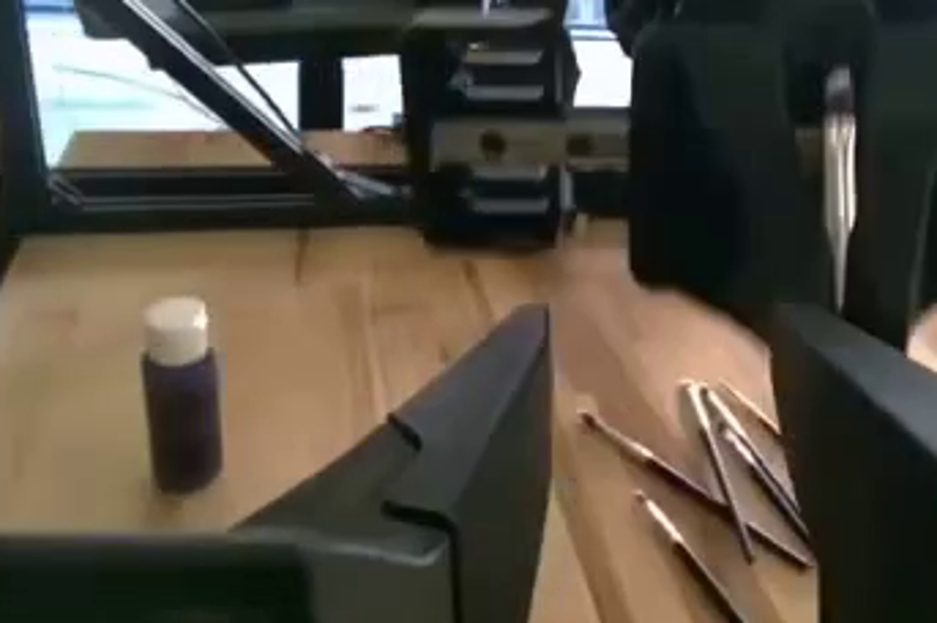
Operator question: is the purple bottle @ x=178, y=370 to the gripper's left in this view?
Yep.
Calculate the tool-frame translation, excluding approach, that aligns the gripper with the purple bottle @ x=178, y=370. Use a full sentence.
It's 20.6cm to the left and 17.2cm down in the gripper's frame.
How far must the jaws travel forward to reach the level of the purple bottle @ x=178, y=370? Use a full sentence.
Along the gripper's pointing direction, the purple bottle @ x=178, y=370 lies ahead of the fingertips by 26.0cm.
